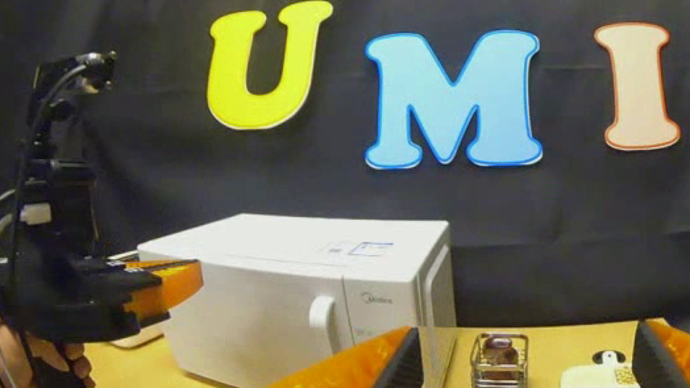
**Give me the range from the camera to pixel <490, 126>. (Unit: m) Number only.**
0.754

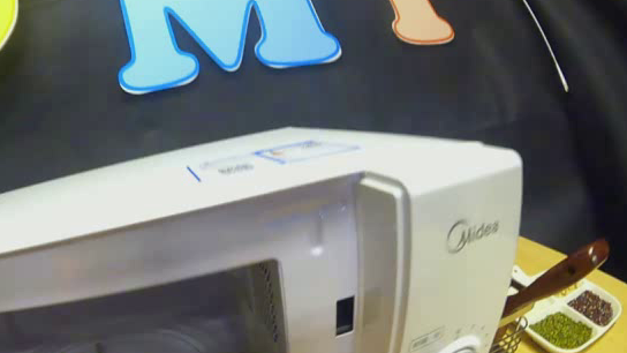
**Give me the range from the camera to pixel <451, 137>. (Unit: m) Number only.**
0.678

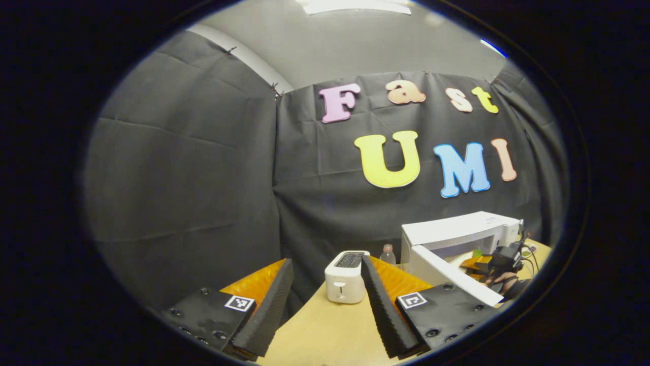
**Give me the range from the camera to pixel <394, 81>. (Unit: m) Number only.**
0.852

